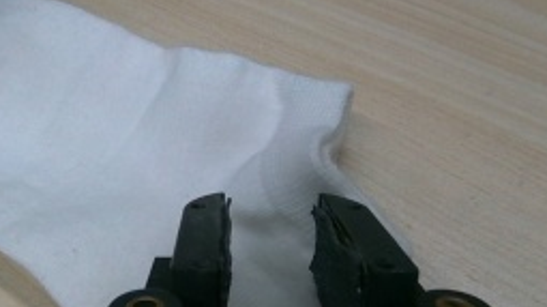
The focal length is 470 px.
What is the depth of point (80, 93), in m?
0.15
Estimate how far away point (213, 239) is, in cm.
7.9
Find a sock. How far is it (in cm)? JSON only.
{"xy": [58, 127], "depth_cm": 14.2}
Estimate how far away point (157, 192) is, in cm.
12.0
